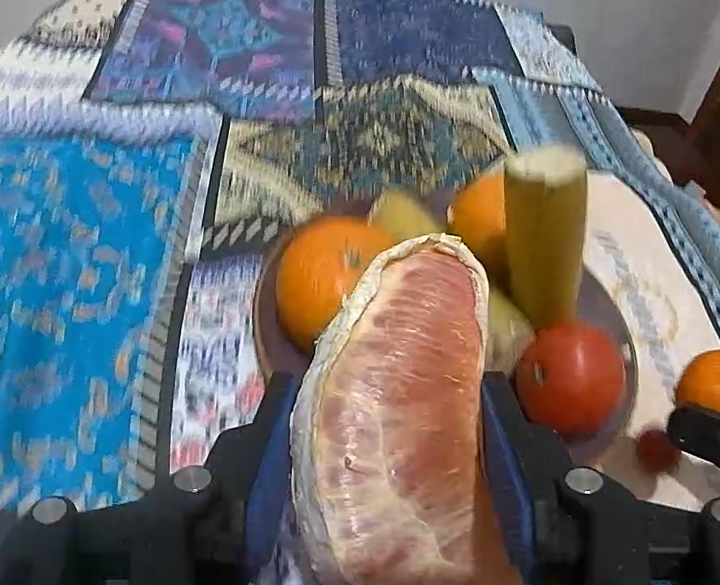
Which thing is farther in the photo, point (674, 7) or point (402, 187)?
point (674, 7)

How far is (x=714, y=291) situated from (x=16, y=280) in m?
0.446

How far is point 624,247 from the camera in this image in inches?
12.39

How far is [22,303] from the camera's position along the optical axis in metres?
0.204

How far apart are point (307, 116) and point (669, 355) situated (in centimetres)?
31.8

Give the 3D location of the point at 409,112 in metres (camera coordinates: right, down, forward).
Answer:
(0.039, -0.144, 0.382)

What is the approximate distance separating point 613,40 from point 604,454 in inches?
69.96

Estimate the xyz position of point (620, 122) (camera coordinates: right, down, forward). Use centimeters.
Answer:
(27.7, -17.9, 45.7)

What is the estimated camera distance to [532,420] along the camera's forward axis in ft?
0.652

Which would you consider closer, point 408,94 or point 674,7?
point 408,94

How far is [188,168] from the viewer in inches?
12.06

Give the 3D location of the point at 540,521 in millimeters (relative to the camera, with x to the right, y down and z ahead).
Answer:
(28, 38, 71)

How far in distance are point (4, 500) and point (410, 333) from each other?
0.178 metres

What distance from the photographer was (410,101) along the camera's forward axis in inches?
15.35

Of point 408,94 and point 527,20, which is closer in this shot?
point 408,94

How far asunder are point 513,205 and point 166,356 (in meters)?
0.163

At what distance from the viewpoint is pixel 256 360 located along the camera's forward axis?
0.717ft

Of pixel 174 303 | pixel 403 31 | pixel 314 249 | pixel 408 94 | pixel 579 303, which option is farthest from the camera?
pixel 403 31

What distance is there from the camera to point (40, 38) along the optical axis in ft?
1.099

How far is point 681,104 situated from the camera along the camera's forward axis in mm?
1804

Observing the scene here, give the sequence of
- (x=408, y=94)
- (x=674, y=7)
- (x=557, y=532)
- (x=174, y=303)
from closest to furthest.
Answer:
(x=557, y=532), (x=174, y=303), (x=408, y=94), (x=674, y=7)

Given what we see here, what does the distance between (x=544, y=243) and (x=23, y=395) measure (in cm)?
23.3

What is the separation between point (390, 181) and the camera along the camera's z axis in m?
0.333
